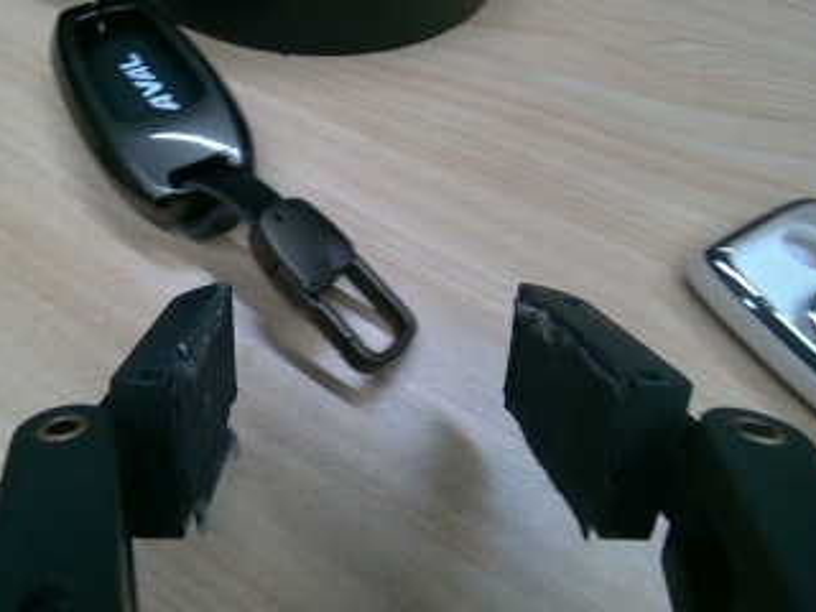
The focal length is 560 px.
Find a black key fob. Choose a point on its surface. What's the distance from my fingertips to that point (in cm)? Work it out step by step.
Where the fingertips would meet: at (371, 338), depth ≈ 11.2 cm
Black key fob: at (154, 108), depth ≈ 14.5 cm
Forward = object depth − fingertip depth = 14.5 − 11.2 = 3.3 cm
Right of the fingertips ≈ -5.4 cm
Down from the fingertips ≈ -5.8 cm
Distance = √(forward² + right² + down²) = √(3.3² + (-5.4)² + (-5.8)²) = 8.6 cm
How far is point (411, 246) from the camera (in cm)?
14.4
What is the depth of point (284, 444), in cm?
11.4
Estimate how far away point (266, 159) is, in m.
0.157
